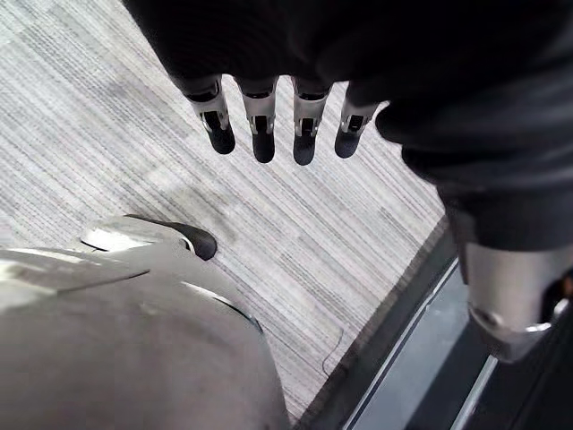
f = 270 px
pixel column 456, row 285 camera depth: 0.567 m
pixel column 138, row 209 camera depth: 0.557 m
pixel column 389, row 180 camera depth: 0.682 m
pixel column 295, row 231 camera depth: 0.623 m
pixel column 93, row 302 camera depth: 0.117 m
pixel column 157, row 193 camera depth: 0.566 m
